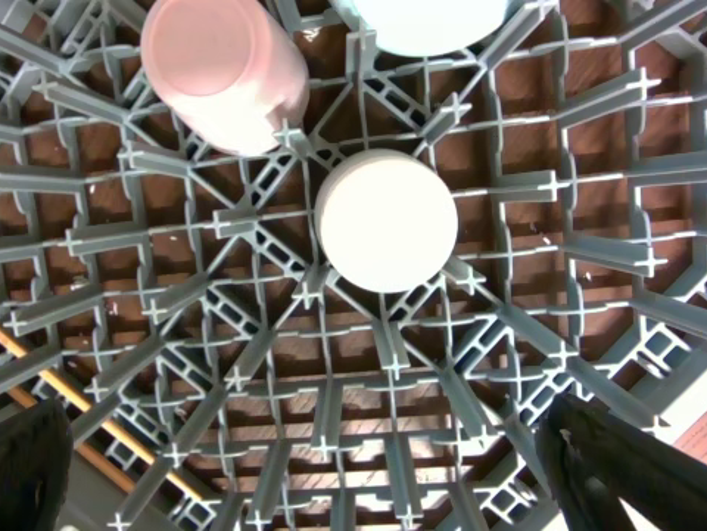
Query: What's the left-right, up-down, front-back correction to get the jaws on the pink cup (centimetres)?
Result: left 3.2, up 6.6 and forward 13.8
